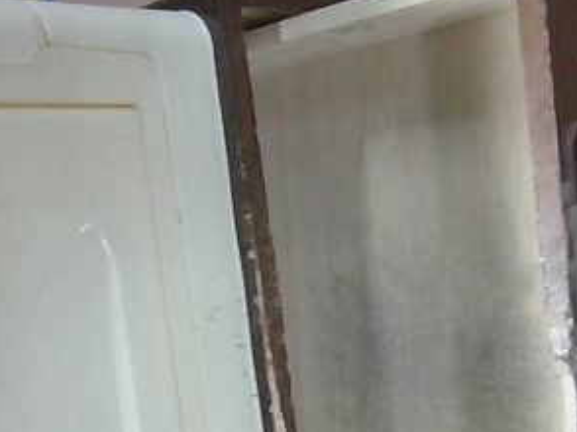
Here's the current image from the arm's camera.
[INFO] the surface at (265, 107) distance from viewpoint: 17.8 in
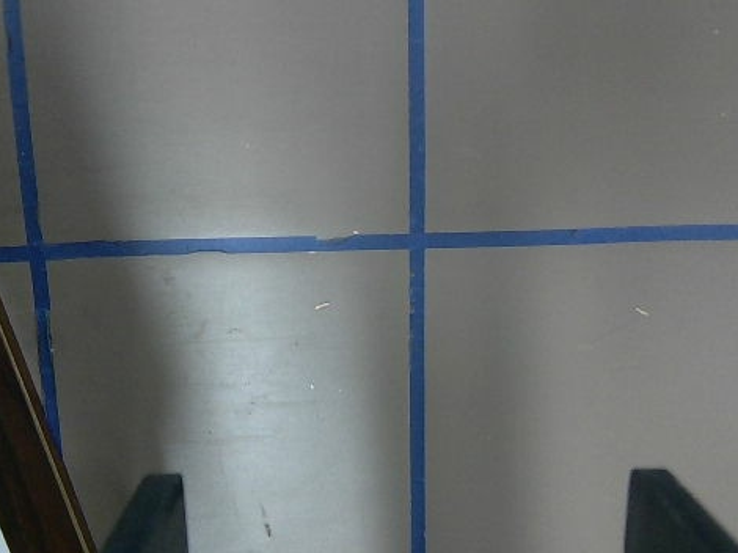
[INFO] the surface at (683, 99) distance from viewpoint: 17.9 in
